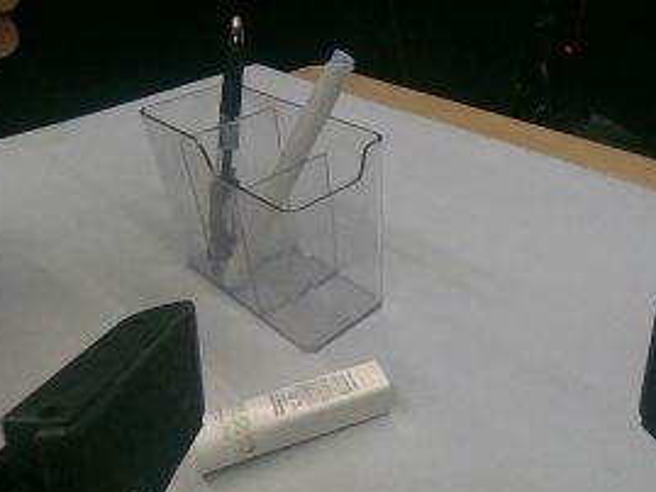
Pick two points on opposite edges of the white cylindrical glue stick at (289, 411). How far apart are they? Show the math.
Actual size ≈ 2.4 cm
Endpoints: (281, 388), (299, 441)
Apparent size = sqrt((299 - 281)^2 + (441 - 388)^2) = 56 px
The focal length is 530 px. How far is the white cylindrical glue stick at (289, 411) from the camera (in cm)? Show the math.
Depth = focal length * actual size / apparent size = 530 * 2.4 / 56 = 22.7 cm
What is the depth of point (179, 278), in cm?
33.4
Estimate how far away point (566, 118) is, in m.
2.038
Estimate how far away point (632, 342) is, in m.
0.278
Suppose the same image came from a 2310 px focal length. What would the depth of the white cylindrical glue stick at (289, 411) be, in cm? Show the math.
Depth = focal length * actual size / apparent size = 2310 * 2.4 / 56 = 99.0 cm
